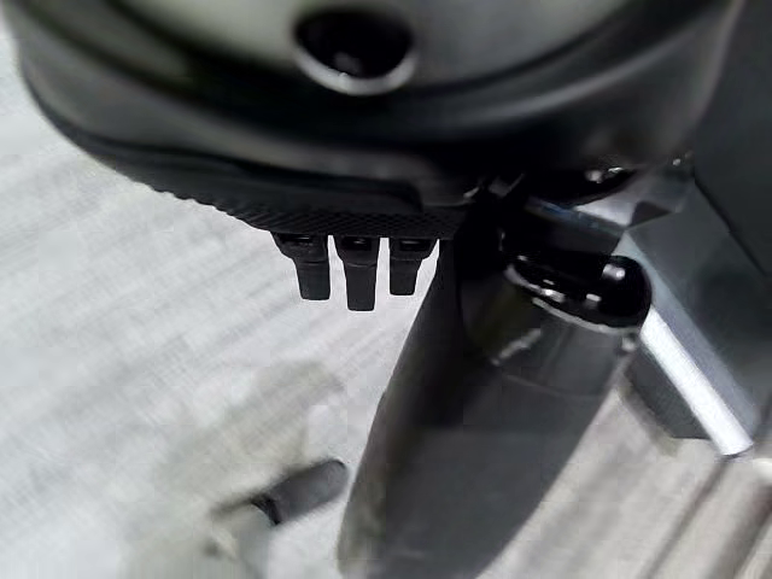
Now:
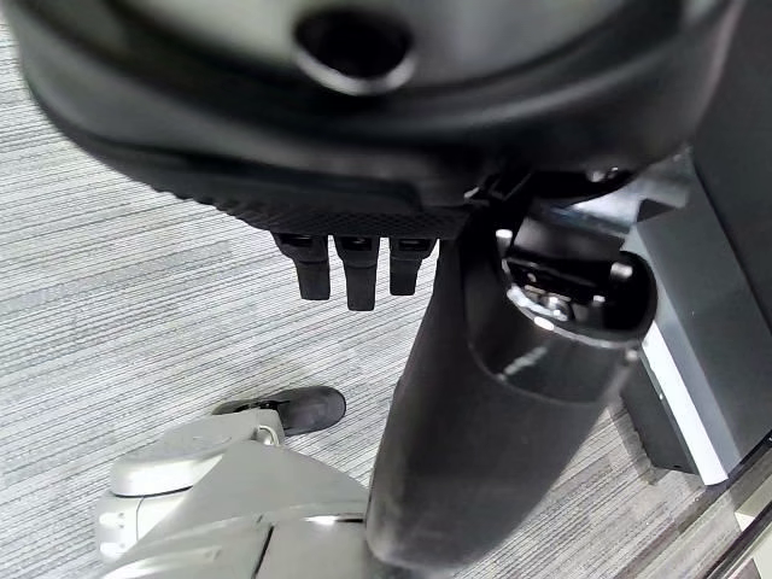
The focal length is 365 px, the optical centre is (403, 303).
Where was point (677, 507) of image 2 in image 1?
[703, 470]
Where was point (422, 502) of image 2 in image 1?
on the gripper
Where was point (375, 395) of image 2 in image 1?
hidden
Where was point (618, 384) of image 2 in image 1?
on the gripper
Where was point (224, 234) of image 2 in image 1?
[177, 322]
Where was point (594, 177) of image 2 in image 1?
on the gripper
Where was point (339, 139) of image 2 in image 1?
on the gripper
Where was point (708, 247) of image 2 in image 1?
[683, 211]
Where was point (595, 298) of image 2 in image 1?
on the gripper
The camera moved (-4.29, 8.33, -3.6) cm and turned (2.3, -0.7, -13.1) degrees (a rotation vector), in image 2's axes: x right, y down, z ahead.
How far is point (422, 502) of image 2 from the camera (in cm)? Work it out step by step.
In image 1: it moves with the camera, so can't triangulate
Depth by eye ≈ 8.6 cm
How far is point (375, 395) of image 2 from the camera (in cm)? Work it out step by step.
In image 1: hidden, so can't triangulate
Depth by eye ≈ 61.4 cm
